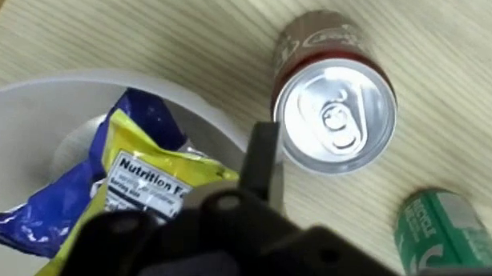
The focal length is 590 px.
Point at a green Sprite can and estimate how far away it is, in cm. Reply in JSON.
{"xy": [445, 235], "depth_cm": 33.2}
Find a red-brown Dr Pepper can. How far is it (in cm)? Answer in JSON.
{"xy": [336, 114], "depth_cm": 25.7}
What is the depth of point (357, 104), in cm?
25.6
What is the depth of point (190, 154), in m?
0.267
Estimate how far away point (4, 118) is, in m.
0.319
